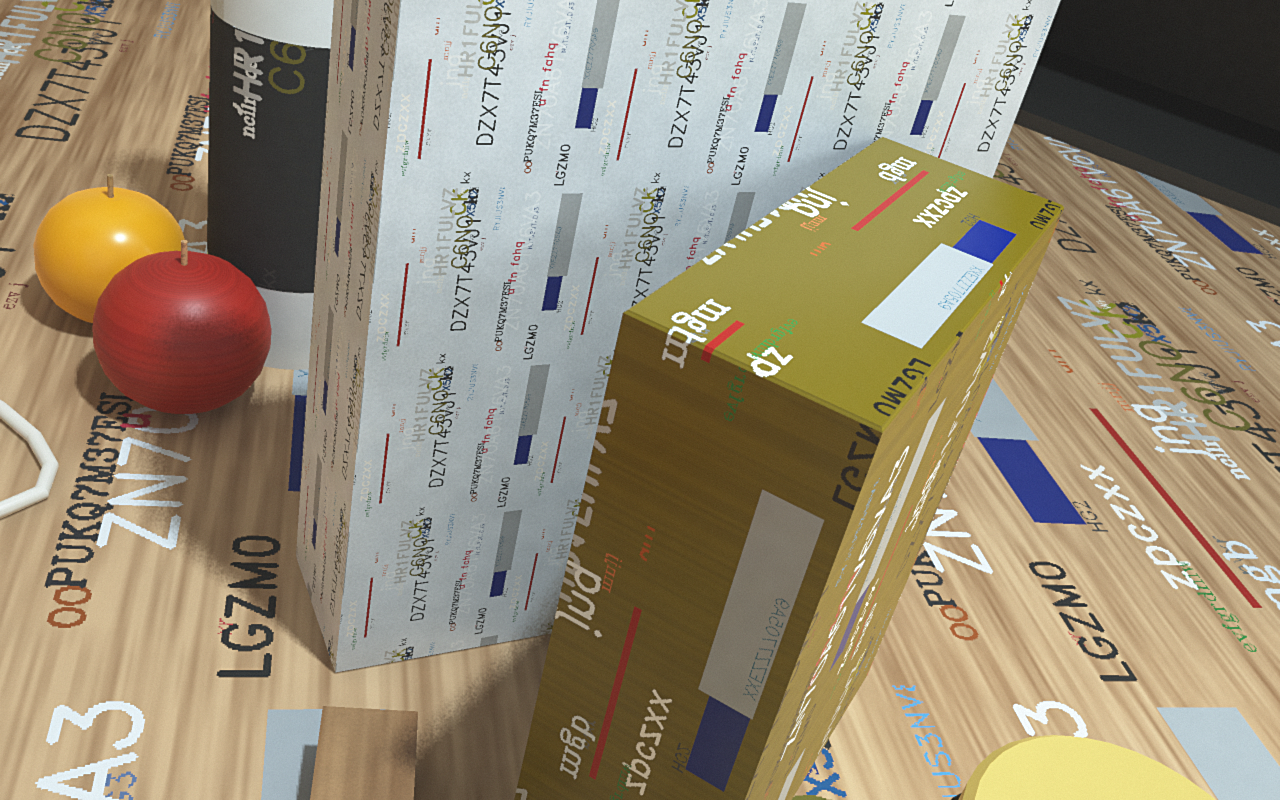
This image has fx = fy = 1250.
(1) depth check: point [448, 217] vs the box at [774, 479], which is farther
Answer in JSON.
Solution: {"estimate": "point [448, 217]"}
(2) depth check: point [137, 502] vs point [499, 466], which is farther
Answer in JSON.
Solution: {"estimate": "point [137, 502]"}
(3) depth check: point [121, 320] vs point [400, 259], which is farther
Answer in JSON.
Solution: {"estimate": "point [121, 320]"}
(4) Let me know the depth of point [408, 774]. In mm, please. Answer in JSON.
Solution: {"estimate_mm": 365}
(5) Estimate the distance that separates point [499, 466] and the box at [774, 479]. In mm, please. Answer in JSON.
Solution: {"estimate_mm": 158}
